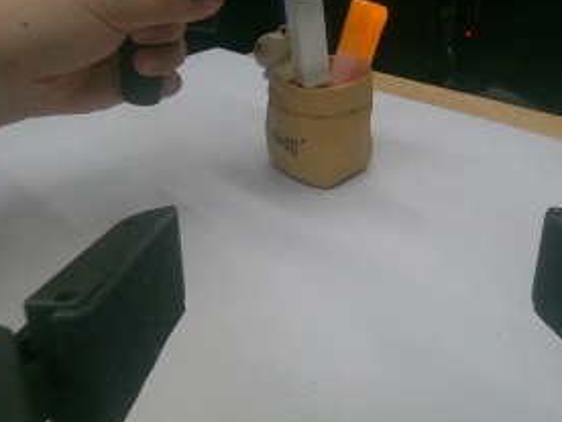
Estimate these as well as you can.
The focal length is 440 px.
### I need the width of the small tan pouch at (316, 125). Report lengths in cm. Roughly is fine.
8 cm

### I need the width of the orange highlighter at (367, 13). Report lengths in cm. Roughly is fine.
2 cm

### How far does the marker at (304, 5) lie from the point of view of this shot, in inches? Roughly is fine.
11 in

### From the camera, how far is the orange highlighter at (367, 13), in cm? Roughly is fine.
28 cm

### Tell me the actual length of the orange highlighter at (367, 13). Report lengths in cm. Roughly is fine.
5 cm

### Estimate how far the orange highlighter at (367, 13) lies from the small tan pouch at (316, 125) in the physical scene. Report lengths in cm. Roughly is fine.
8 cm

